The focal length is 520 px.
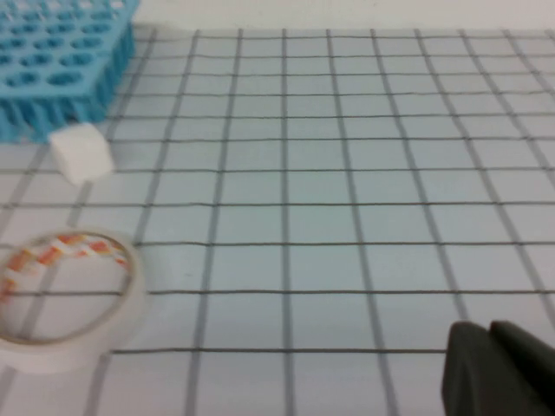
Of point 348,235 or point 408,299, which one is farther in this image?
point 348,235

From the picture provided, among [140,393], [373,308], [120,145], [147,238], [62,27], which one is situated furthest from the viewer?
[62,27]

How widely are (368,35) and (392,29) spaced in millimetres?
32

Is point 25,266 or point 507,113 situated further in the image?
point 507,113

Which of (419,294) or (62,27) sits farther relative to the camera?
(62,27)

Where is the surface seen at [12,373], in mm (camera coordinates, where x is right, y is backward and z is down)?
(-131, -269, 81)

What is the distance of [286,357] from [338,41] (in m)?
0.394

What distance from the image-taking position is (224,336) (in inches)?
11.18

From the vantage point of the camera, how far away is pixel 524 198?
369mm

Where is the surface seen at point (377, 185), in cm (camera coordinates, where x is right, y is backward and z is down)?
(7.7, -38.0, -2.1)

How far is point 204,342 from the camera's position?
281mm

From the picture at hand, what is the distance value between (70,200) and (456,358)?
0.318m

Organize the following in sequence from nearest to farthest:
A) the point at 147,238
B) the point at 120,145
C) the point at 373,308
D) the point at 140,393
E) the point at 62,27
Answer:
1. the point at 140,393
2. the point at 373,308
3. the point at 147,238
4. the point at 120,145
5. the point at 62,27

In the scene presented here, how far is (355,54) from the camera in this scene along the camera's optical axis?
540mm

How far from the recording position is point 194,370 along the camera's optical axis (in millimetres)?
269

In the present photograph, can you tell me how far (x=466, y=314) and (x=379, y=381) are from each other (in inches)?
2.69

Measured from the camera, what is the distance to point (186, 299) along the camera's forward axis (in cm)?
30.3

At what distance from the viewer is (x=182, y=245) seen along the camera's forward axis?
33.5 centimetres

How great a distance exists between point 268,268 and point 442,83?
285mm

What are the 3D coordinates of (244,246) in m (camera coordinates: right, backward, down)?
(-0.017, -0.334, 0.020)

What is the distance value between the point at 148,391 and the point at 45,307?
0.085 meters

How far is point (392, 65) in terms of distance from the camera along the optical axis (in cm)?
52.2

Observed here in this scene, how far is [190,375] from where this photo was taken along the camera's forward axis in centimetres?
26.7
